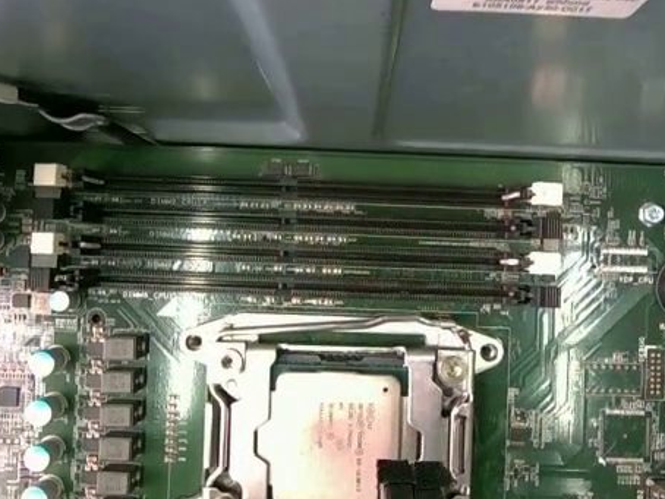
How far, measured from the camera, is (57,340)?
0.625ft

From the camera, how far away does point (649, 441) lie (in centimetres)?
18.1

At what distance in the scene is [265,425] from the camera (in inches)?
7.08

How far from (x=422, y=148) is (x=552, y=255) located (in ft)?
0.170

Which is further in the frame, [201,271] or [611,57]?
[201,271]

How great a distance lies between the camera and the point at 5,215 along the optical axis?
192mm

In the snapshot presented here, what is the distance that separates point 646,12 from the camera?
0.269 feet

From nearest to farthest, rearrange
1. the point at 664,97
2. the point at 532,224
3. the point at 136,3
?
the point at 136,3 < the point at 664,97 < the point at 532,224

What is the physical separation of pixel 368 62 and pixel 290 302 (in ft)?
0.311

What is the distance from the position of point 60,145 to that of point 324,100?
0.332 ft

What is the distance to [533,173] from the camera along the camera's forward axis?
0.602 ft

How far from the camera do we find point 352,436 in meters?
0.178

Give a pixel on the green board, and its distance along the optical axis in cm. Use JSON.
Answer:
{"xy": [602, 394], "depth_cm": 18.2}

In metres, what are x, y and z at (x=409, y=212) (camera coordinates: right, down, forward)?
(0.025, -0.012, 0.184)

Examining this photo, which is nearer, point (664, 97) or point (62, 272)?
point (664, 97)

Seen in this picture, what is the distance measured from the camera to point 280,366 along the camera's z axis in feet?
0.595

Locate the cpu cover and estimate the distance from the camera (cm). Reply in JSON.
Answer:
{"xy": [346, 340], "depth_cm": 18.4}

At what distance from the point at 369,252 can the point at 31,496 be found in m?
0.128

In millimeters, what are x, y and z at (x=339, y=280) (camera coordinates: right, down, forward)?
(2, 10, 185)
